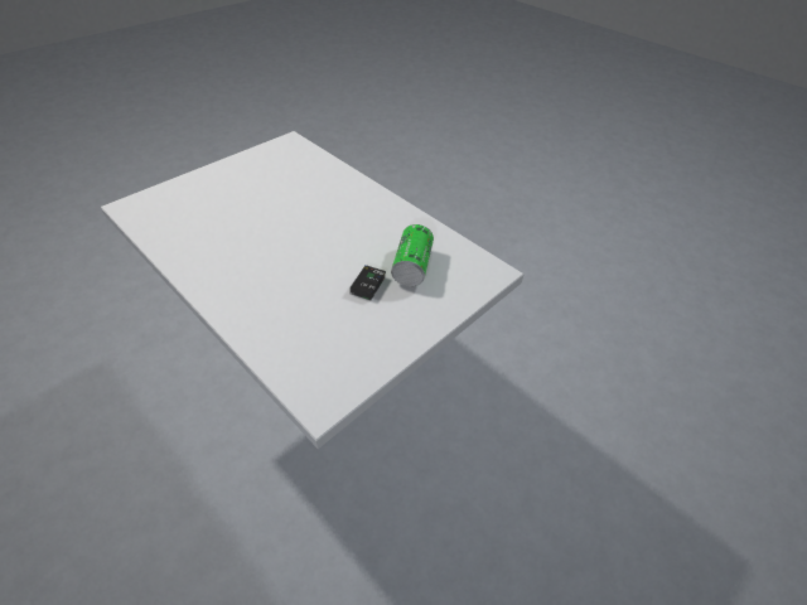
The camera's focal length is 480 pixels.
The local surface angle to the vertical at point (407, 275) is 0°.
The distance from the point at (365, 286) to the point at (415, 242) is 0.13 m.
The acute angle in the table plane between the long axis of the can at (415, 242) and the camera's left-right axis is 79°.
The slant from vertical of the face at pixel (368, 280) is 89°.
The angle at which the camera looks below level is 47°.
